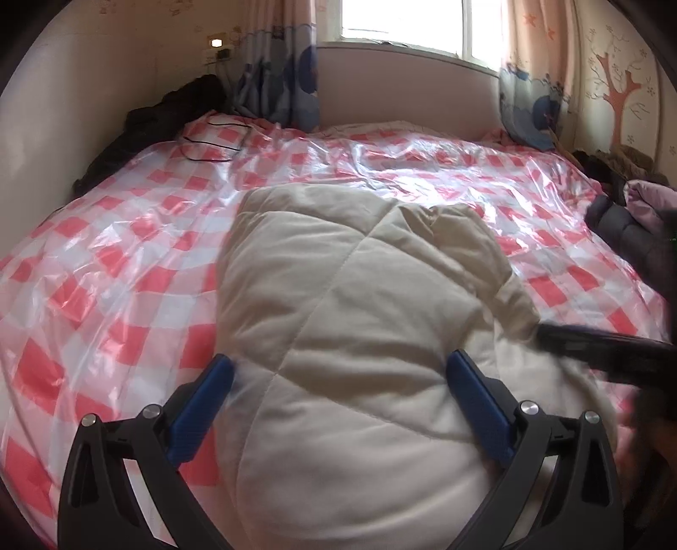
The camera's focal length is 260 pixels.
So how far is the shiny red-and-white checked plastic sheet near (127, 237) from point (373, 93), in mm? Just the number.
986

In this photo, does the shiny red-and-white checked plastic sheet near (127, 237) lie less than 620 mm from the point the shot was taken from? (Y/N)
Y

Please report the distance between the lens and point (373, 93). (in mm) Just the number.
839

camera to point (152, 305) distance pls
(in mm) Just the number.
269

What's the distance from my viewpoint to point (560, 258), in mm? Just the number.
342

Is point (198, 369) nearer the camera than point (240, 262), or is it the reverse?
point (240, 262)

